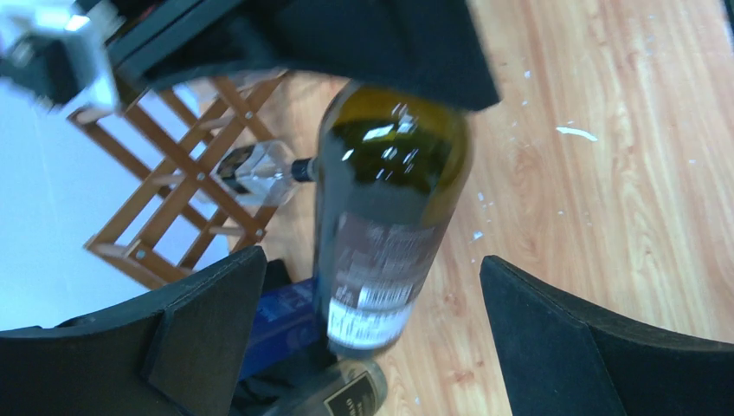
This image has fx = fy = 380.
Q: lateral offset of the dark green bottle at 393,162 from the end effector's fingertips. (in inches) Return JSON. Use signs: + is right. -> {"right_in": 0.3}
